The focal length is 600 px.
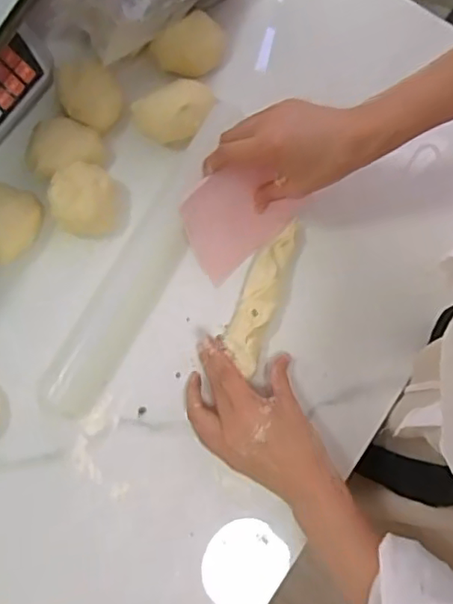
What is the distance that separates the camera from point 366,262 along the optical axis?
0.57 metres

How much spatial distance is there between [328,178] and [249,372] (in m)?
0.17

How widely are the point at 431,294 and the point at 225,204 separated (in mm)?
213

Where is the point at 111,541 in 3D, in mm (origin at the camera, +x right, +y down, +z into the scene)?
(-103, 213, 532)

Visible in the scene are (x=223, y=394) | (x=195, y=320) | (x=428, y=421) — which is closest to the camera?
(x=428, y=421)

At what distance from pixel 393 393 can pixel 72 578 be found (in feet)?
1.08

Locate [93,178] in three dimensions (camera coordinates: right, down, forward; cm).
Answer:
(-11.9, -11.1, 52.9)

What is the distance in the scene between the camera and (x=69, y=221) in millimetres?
528

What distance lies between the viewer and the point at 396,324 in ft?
1.86

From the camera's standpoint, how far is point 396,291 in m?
0.57

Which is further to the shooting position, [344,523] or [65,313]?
[65,313]

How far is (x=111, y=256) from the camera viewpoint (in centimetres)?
56.6

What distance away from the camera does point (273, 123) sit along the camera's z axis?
474 millimetres

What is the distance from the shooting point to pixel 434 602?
1.198 feet

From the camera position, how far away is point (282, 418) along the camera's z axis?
1.592 feet

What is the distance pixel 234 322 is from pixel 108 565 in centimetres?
24.3

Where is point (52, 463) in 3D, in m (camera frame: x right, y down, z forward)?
(-0.154, 0.142, 0.521)

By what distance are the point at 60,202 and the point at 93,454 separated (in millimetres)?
225

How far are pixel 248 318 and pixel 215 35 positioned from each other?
0.29 m

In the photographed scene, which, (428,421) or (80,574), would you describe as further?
(80,574)

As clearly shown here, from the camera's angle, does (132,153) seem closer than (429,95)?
No

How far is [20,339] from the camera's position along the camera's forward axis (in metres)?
0.57

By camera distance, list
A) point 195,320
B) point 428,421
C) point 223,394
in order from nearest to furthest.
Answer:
point 428,421 < point 223,394 < point 195,320
